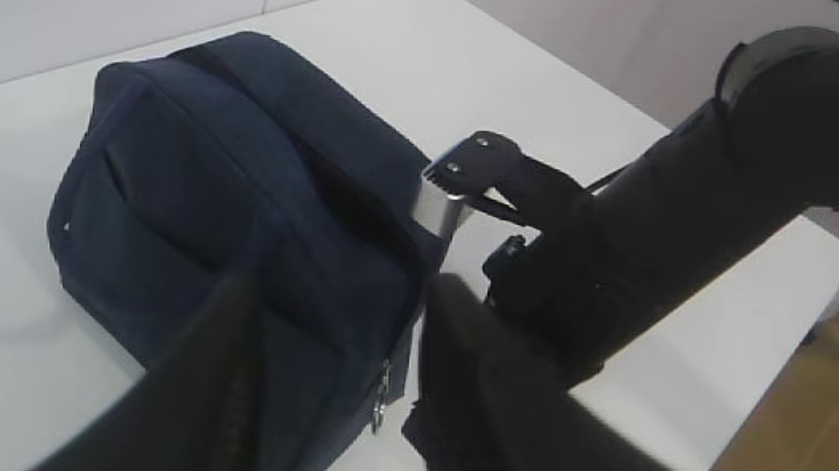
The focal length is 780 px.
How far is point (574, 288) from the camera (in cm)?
39.2
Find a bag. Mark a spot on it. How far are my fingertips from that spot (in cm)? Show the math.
Where the fingertips would meet: pixel (345, 356), depth ≈ 12.0 cm
Bag: pixel (222, 141), depth ≈ 39.6 cm
Ahead = object depth - fingertip depth = 39.6 - 12.0 = 27.6 cm
Right of the fingertips ≈ -5.6 cm
Down from the fingertips ≈ -2.7 cm
Total distance = √(ahead² + right² + down²) = √(27.6² + (-5.6)² + (-2.7)²) = 28.3 cm
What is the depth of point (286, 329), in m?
0.400
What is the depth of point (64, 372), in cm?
48.0
